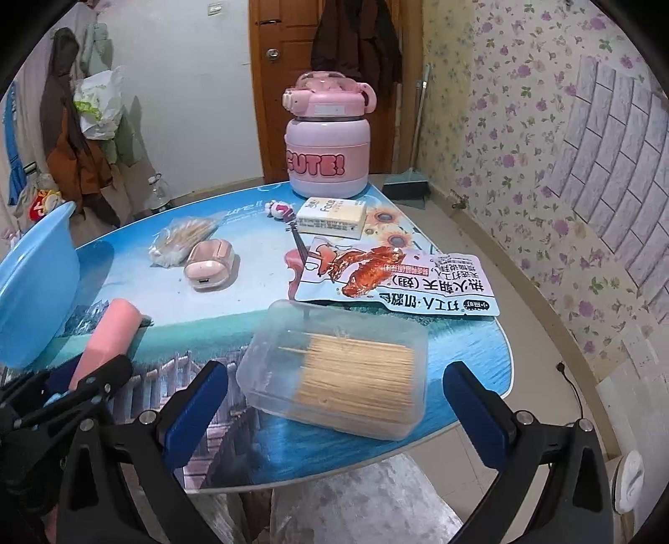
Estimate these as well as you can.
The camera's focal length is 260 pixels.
Could you work out the distance between the snack packet at (397, 281) and the surface at (260, 280) (mm)? roughly 108 millimetres
Give a pixel on a small carton, and its distance along the optical axis in mm. (335, 215), 235 millimetres
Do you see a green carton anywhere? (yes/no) no
How far does the surface at (500, 97) lie from the point of view of this shot (mm)? roughly 664 millimetres
Is there a pink jar in this image? (yes/no) yes
For the surface at (466, 263) and the surface at (391, 209), whose distance to the camera is larger? the surface at (391, 209)
